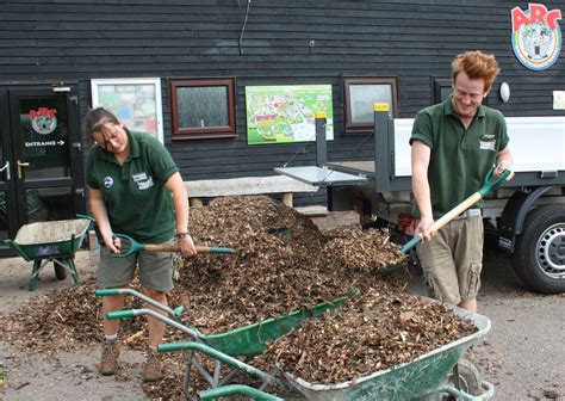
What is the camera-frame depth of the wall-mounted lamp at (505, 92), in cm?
1150.8
